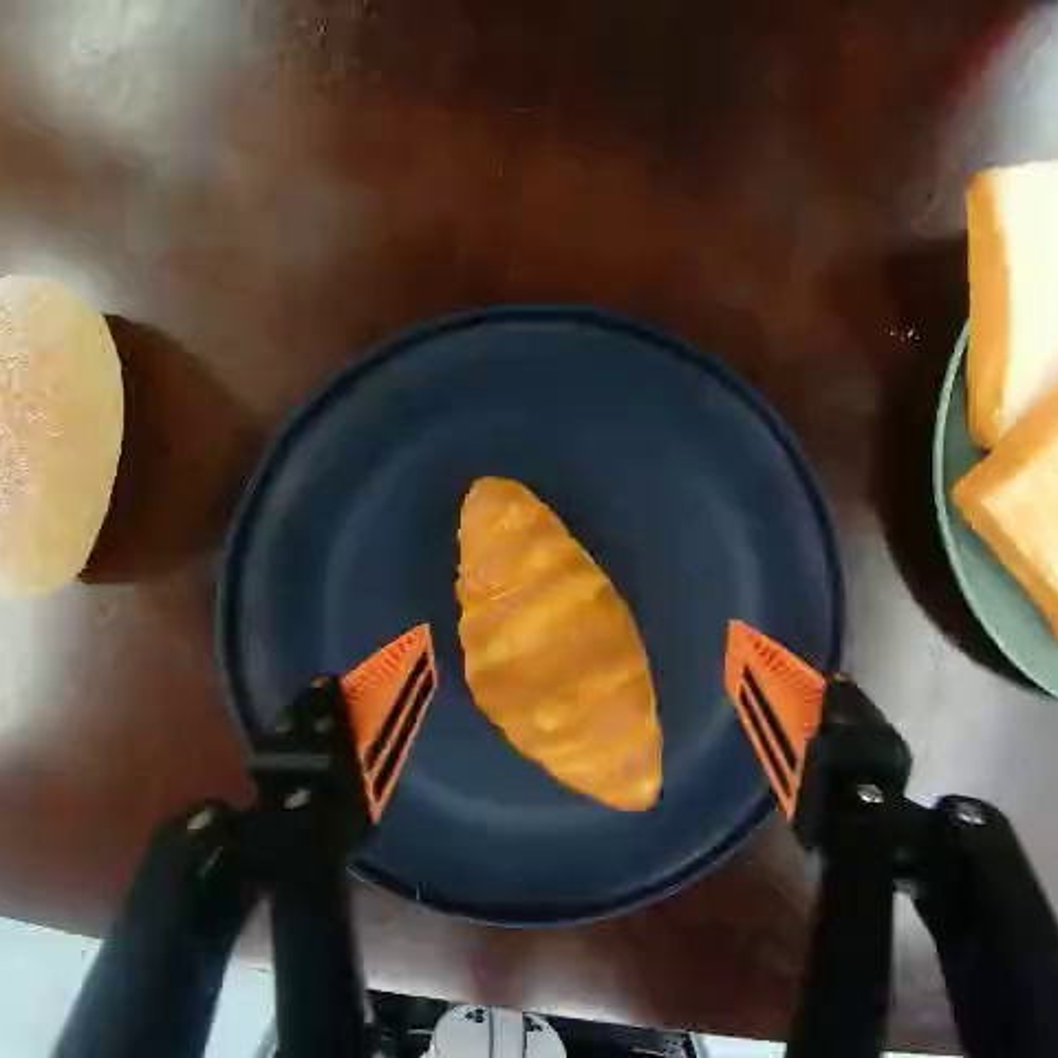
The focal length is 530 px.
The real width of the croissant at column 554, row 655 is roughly 65 mm.
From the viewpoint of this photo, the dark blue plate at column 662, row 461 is 226 mm away.
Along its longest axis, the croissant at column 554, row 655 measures 116 mm.
